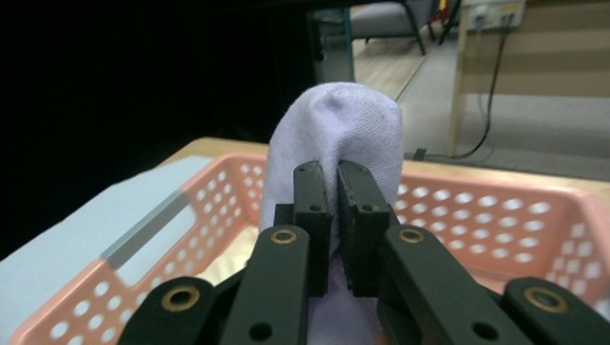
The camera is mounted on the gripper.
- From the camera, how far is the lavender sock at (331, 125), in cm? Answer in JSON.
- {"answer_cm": 11.1}
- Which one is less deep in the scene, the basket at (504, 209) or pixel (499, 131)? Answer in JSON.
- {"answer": "basket at (504, 209)"}
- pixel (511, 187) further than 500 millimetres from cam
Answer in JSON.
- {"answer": false}
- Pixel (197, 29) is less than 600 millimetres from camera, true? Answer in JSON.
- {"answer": false}
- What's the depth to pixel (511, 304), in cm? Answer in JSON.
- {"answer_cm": 5.7}
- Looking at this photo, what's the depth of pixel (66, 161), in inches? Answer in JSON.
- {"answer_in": 39.0}
